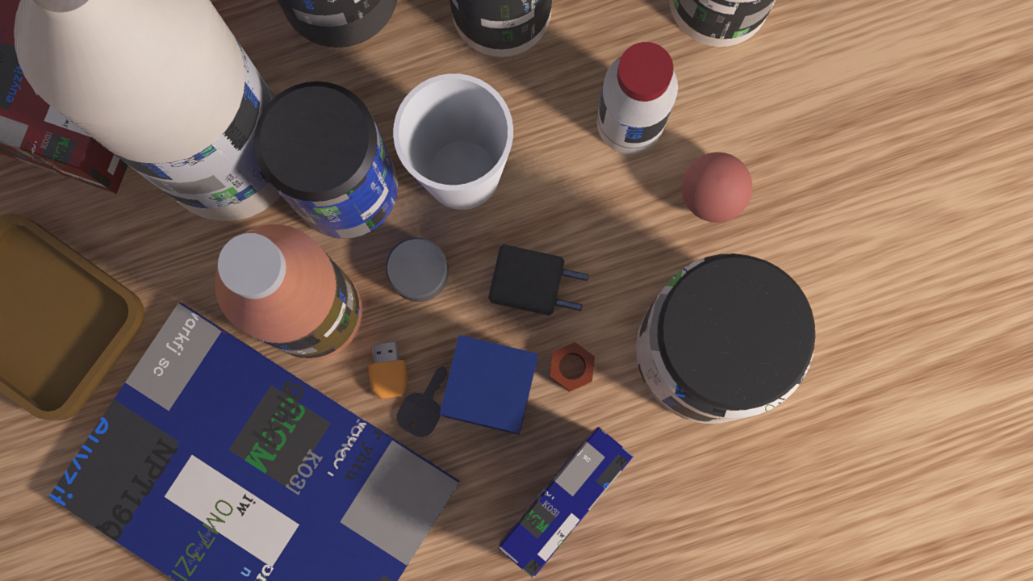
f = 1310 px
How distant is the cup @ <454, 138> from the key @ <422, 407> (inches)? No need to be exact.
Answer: About 7 inches
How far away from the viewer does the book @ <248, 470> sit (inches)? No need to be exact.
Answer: About 31 inches
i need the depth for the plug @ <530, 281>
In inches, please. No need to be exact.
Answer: About 31 inches
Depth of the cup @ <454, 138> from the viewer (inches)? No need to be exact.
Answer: About 32 inches
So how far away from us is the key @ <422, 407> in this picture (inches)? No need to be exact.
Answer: About 31 inches
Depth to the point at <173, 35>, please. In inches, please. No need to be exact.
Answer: About 23 inches
